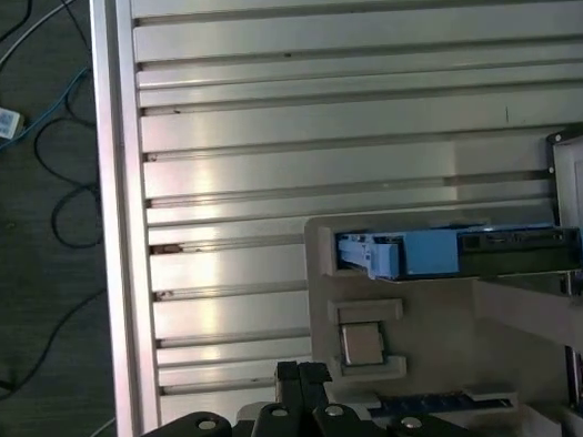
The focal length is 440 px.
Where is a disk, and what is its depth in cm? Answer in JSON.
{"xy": [462, 252], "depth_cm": 22.4}
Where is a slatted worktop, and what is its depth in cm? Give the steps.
Pixel: (340, 65)
Edge pixels: (141, 182), (546, 182)
Apparent size = 546 − 141 = 405 px
True size ≈ 35.6 cm
Distance = focal length × true size / apparent size = 440 × 35.6 / 405 = 38.7 cm
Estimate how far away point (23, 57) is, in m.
1.23
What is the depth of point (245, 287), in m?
0.38
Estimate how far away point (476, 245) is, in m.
0.23
